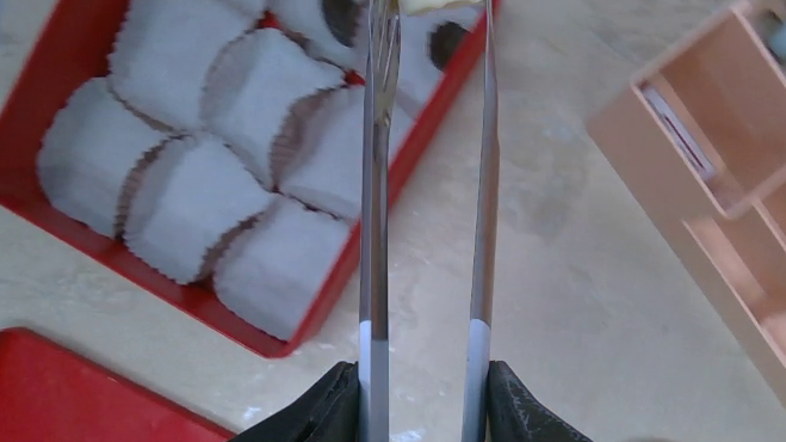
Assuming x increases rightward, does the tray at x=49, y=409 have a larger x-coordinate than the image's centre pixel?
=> no
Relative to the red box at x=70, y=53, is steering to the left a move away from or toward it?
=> toward
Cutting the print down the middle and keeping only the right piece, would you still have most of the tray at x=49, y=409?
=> no
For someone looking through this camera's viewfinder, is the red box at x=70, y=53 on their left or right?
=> left
